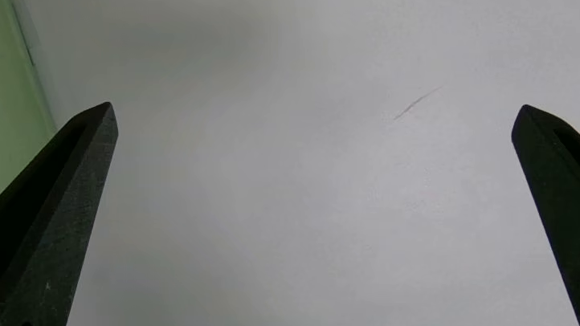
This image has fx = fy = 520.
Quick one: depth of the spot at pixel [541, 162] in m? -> 0.108
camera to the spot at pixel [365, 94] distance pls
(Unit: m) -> 0.299
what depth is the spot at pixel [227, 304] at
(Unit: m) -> 0.320
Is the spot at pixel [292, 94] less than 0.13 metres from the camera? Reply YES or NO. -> NO
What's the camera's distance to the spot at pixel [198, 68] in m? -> 0.292
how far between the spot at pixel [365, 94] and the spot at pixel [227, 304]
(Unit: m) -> 0.151
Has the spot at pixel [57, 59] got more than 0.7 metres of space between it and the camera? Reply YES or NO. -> NO
